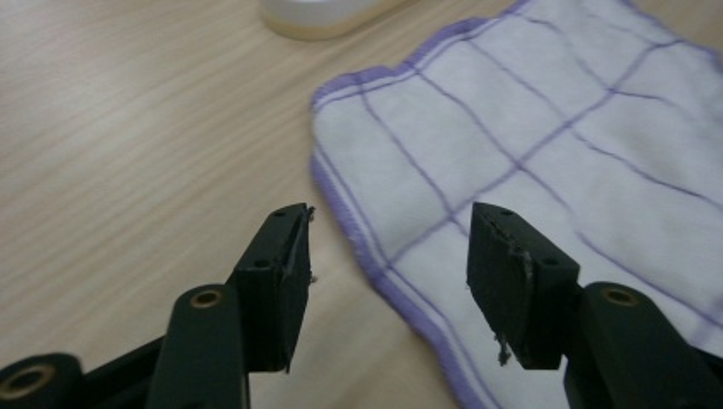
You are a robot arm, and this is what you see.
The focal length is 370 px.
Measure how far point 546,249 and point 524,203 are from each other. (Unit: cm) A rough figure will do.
10
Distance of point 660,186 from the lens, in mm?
174
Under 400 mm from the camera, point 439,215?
yes
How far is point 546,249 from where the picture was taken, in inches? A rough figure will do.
3
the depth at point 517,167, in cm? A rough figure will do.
18
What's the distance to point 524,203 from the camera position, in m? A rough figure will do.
0.17
